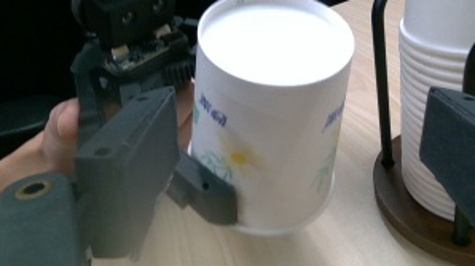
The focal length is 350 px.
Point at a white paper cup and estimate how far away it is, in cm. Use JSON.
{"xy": [274, 53], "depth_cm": 11.7}
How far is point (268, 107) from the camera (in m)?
0.109
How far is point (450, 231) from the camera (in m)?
0.178
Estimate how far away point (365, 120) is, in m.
0.292
